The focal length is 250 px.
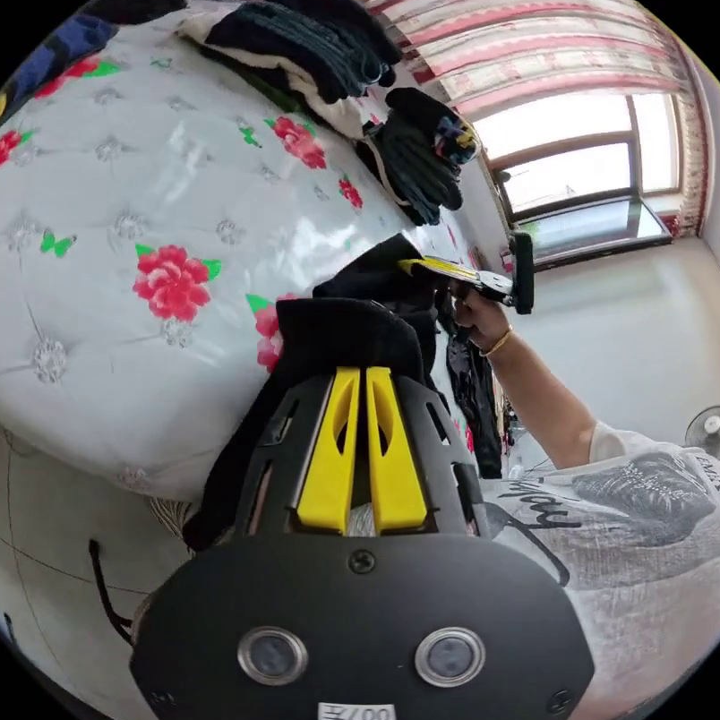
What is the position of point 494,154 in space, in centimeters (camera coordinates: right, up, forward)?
(106.5, 166.6, 145.0)

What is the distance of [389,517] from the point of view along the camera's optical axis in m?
0.060

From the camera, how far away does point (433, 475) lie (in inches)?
2.78

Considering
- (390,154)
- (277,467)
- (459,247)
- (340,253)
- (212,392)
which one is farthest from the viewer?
(459,247)

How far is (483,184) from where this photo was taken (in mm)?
1506

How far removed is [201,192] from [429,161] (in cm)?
65.6

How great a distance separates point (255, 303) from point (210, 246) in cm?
8.2

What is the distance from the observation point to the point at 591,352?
4.682 ft

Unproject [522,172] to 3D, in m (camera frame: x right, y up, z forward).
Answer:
(1.346, 1.591, 1.498)

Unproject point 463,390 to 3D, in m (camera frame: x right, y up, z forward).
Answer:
(0.339, -0.097, 0.780)

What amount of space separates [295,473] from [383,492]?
2.7 centimetres

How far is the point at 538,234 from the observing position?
1794mm

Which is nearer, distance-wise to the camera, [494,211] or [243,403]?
[243,403]

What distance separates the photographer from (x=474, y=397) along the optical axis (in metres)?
0.853

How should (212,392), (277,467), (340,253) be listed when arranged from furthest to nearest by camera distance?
1. (340,253)
2. (212,392)
3. (277,467)

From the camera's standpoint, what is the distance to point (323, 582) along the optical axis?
1.60 inches

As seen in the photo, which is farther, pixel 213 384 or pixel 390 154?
pixel 390 154

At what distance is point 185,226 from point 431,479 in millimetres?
304

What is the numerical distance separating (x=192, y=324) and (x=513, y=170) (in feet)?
8.135

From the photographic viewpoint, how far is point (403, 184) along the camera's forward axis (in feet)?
2.129

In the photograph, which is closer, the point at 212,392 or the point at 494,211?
the point at 212,392

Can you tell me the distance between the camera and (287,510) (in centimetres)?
6.0

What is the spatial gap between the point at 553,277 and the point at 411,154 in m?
1.914
